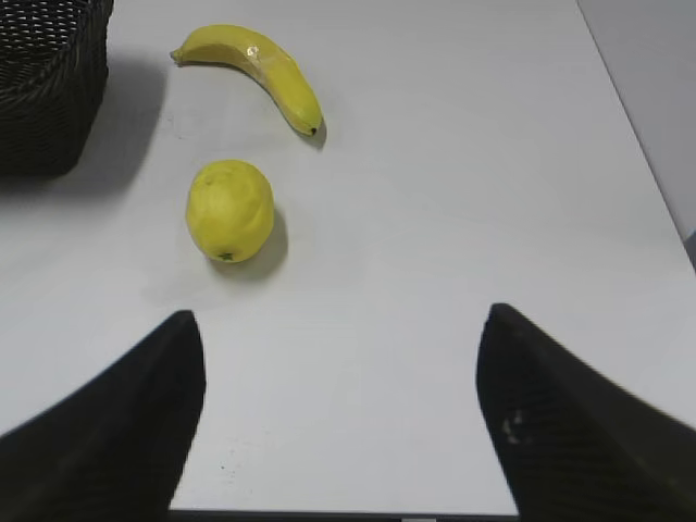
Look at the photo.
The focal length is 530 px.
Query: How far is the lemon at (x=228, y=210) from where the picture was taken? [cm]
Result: Approx. 36.0 centimetres
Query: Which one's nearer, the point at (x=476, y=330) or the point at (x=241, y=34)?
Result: The point at (x=476, y=330)
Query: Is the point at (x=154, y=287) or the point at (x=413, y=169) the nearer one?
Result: The point at (x=154, y=287)
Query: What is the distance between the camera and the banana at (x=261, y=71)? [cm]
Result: Approx. 49.6 centimetres
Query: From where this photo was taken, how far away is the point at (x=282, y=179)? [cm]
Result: Approx. 45.3 centimetres
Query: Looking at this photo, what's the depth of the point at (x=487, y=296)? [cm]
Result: Approx. 38.0 centimetres
